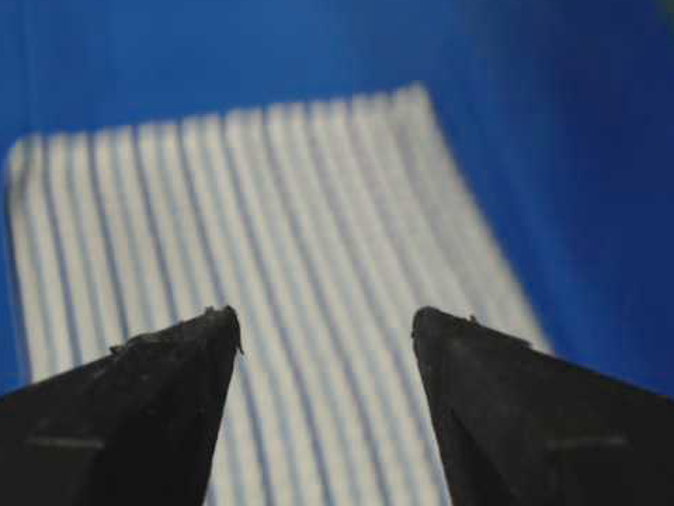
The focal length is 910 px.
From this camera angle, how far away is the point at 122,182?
20.11 inches

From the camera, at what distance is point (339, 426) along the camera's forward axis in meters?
0.43

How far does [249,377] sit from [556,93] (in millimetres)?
284

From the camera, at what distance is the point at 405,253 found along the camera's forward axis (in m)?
0.50

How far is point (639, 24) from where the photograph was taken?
0.64m

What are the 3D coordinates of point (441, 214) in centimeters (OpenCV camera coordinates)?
(5.9, -2.2, 51.6)

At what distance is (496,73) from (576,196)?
0.11 meters

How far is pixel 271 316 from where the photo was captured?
464mm

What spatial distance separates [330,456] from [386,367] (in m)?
0.06

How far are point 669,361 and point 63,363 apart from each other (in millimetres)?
304

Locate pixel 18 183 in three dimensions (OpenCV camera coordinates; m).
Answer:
(-0.176, -0.038, 0.505)

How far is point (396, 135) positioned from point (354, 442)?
20.5cm

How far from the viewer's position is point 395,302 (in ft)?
1.57

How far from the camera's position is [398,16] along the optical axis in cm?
62.1

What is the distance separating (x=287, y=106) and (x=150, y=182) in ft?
0.33

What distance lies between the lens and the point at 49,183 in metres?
0.51

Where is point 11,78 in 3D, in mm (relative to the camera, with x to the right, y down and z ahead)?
(-197, -106, 556)

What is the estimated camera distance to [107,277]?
18.54 inches
